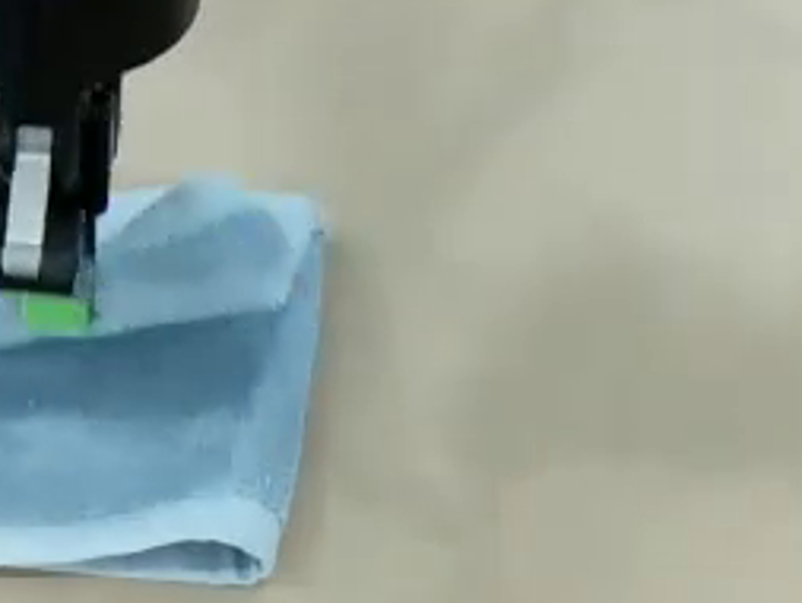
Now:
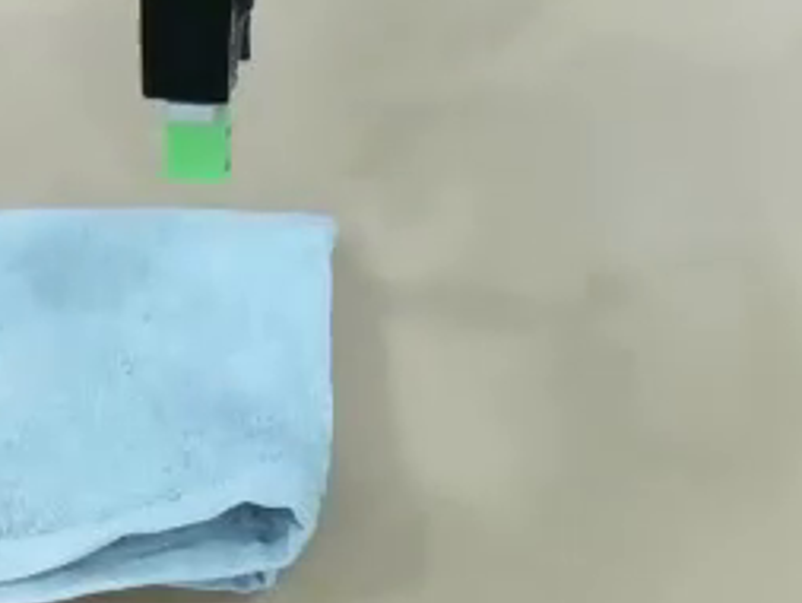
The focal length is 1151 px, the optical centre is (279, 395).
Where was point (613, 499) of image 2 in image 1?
[610, 499]
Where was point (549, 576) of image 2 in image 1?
[547, 575]
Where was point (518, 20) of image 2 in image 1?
[516, 21]
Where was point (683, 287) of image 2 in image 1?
[680, 287]
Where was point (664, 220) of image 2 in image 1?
[661, 221]
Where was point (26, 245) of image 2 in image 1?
hidden
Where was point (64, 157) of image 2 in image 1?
hidden
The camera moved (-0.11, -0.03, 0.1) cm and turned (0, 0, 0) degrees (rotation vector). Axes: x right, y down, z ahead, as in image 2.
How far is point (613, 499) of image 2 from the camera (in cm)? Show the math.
Same point in image 1: (610, 499)
Lens distortion: too large to triangulate
Depth ~ 40.6 cm
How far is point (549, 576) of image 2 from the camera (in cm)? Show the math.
Same point in image 1: (547, 575)
Lens distortion: too large to triangulate
Depth ~ 39.0 cm
